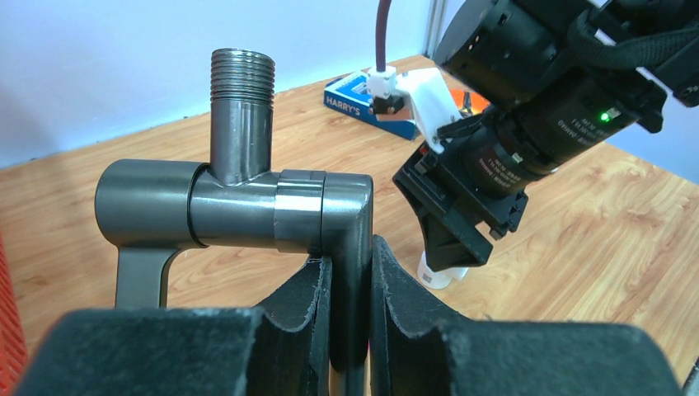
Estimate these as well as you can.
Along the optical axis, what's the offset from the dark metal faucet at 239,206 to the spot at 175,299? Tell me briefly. About 9.9 inches further away.
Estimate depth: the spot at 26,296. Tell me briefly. Estimated at 13.9 inches.
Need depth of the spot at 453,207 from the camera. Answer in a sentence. It's 10.9 inches away.
